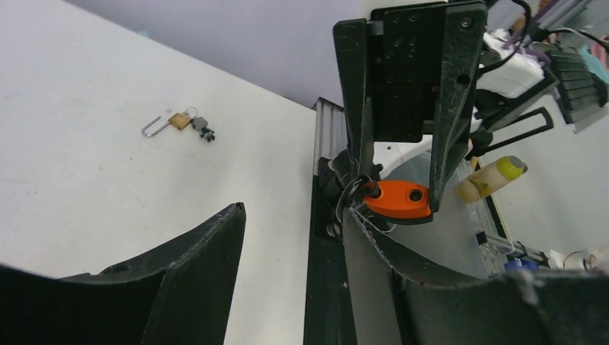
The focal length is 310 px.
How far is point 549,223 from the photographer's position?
84.06 inches

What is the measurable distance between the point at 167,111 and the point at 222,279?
56.2 cm

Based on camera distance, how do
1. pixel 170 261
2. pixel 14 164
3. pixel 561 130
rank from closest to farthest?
pixel 170 261 → pixel 14 164 → pixel 561 130

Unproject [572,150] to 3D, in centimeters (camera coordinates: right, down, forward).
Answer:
(186.3, -17.8, 212.4)

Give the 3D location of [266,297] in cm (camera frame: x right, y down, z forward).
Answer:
(-5.9, 19.4, 49.4)

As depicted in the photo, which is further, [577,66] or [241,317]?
[577,66]

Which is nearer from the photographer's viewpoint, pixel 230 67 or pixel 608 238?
pixel 230 67

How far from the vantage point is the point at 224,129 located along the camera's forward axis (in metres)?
0.640

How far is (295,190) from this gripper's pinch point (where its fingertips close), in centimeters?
49.0

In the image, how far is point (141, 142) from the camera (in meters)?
0.537

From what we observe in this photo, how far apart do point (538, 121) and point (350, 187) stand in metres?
1.989

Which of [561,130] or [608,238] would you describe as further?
[561,130]

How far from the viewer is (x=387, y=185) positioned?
20.7 centimetres

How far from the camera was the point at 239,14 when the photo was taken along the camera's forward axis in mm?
674

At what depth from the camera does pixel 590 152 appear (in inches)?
79.32

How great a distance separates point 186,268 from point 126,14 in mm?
794

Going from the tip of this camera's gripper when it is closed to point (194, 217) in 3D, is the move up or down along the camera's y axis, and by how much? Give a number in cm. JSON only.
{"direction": "down", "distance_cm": 5.1}

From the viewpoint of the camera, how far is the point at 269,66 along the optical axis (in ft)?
2.522

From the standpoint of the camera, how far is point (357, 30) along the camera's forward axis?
0.203 metres

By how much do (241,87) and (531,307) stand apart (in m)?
0.753

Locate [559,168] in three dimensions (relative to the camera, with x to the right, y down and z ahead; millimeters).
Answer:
(1817, -55, 2170)

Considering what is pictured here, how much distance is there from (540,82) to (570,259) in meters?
0.690

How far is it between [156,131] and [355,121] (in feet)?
1.526

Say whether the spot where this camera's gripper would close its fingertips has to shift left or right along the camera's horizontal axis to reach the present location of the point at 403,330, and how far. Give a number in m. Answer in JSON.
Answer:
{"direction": "right", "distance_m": 0.024}

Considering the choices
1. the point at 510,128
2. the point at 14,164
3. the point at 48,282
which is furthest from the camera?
the point at 510,128

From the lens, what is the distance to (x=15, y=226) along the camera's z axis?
15.52 inches

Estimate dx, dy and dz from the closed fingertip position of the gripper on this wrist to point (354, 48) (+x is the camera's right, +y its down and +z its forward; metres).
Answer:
(0.040, -0.102, 0.058)
